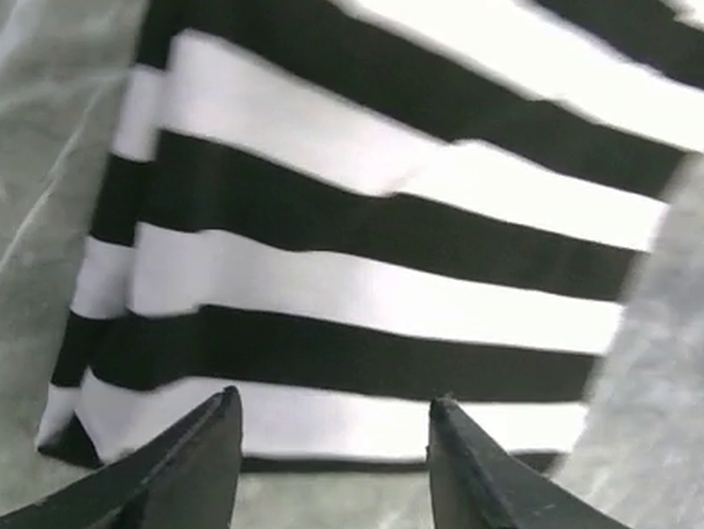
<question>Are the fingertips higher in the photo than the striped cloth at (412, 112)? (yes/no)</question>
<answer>no</answer>
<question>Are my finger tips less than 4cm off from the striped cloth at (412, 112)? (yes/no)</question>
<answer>no</answer>
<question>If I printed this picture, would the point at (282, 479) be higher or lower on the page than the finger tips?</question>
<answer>lower</answer>
